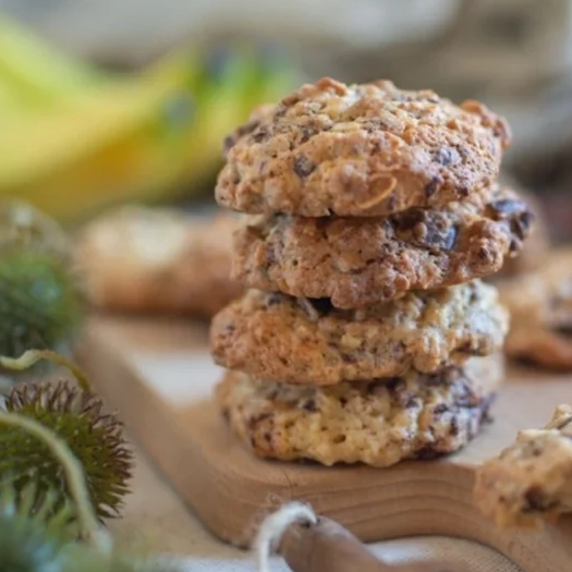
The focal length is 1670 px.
What's the range from the camera to the cookie at pixel 382,251?
It's 37.9 cm away.
Please report the distance between the lens and the spot at pixel 339,335.
Roughly 39.1 cm.
Kindly provide the distance between the spot at pixel 518,471 and the spiky seed pod at pixel 73,431.
Estimated: 10.2 cm.
What's the as-the-crow-flies distance from the white twine at pixel 274,544 to the cookie at pixel 382,251?
That's roughly 7.3 cm.
